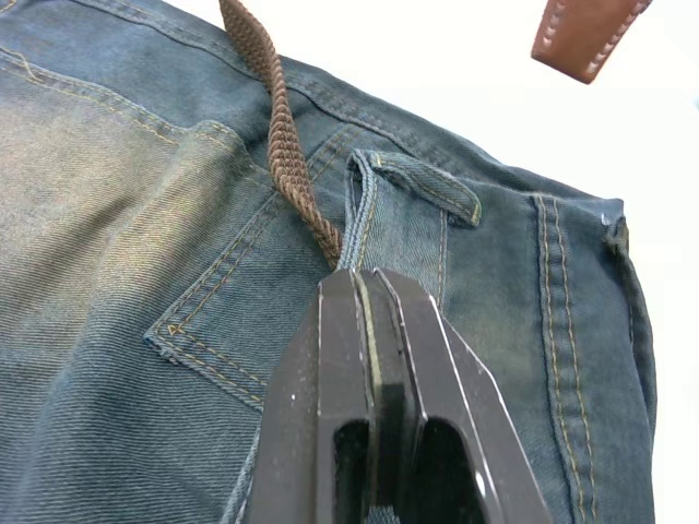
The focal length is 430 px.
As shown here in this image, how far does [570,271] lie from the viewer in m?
0.153

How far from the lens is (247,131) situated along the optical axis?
175 mm

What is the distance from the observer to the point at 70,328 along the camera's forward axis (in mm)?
122

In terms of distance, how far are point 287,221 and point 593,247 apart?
11.5 cm

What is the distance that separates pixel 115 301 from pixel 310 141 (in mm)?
105

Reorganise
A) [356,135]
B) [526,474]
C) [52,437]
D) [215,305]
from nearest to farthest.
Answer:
[526,474]
[52,437]
[215,305]
[356,135]

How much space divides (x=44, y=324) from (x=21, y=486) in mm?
45

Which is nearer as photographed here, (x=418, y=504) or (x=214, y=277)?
(x=418, y=504)

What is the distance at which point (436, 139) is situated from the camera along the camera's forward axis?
7.81 inches

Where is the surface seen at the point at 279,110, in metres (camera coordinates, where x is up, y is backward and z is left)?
(0.061, -0.174, 0.028)

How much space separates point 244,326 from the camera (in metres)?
0.127

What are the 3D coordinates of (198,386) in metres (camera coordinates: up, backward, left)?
(-0.034, -0.114, 0.040)

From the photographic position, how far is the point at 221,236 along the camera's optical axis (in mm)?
145

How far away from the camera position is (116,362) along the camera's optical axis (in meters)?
0.110

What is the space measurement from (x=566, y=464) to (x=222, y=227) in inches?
5.10

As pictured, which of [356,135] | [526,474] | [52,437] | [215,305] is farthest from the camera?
[356,135]

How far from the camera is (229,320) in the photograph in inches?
5.00

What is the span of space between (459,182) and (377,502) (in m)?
0.122

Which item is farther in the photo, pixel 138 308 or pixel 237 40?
pixel 237 40

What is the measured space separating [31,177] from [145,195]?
46mm

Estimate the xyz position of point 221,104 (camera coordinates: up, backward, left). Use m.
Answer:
(0.068, -0.186, 0.055)

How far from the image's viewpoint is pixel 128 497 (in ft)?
0.316

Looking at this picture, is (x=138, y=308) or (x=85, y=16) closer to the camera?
(x=138, y=308)
